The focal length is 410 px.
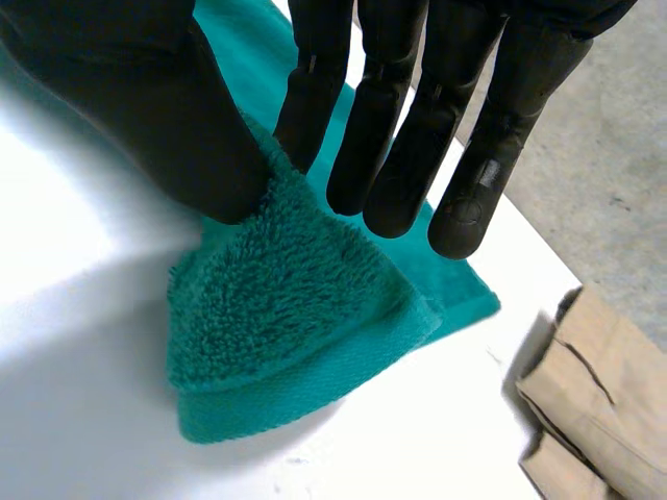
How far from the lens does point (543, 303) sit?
43.9cm

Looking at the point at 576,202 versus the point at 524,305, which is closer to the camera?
the point at 524,305

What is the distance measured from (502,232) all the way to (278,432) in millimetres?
424

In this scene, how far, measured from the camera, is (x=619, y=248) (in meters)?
0.57

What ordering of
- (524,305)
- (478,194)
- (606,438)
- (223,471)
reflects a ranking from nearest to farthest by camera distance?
(478,194)
(223,471)
(606,438)
(524,305)

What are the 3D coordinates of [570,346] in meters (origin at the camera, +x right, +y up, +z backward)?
(0.161, -0.067, -0.273)

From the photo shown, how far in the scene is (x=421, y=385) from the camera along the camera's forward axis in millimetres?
234

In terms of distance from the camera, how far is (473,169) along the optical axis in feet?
0.38

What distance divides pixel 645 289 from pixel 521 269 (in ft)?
0.81

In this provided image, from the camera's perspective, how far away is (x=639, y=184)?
0.54 meters

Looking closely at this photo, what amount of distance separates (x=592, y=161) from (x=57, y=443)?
65.6cm

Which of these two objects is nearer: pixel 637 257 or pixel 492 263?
pixel 492 263

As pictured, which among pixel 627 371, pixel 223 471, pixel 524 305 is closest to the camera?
pixel 223 471

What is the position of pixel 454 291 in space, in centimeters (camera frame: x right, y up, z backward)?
(9.8, -3.5, -32.1)

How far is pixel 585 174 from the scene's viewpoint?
0.58 meters

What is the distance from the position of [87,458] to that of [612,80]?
2.194ft

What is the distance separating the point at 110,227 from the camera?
172 mm

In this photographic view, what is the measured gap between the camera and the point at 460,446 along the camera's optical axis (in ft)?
0.73

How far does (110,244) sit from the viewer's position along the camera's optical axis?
168 millimetres

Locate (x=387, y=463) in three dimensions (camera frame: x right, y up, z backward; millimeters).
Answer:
(26, -100, -188)

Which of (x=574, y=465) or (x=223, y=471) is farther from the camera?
(x=574, y=465)

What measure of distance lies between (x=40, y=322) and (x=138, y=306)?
0.106 ft

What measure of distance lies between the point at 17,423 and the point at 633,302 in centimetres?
69.8
